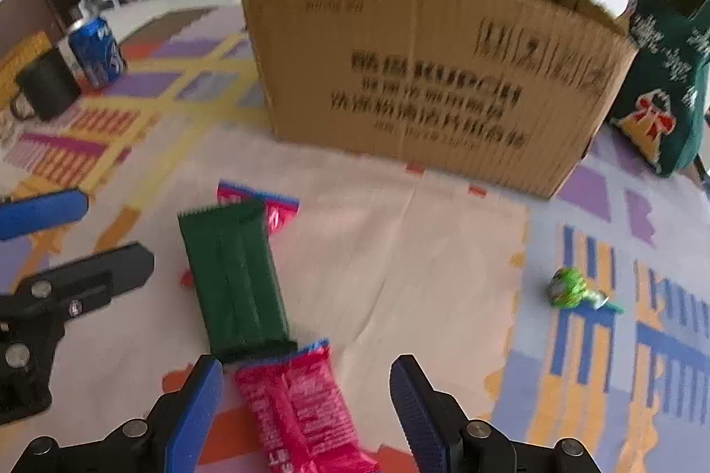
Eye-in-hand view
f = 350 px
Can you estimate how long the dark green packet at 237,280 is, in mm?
85 millimetres
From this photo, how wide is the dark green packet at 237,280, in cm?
4.6 centimetres
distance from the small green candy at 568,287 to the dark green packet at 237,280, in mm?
195 millimetres
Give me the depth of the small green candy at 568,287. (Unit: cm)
16.4 centimetres
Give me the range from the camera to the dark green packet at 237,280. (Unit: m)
0.183 metres
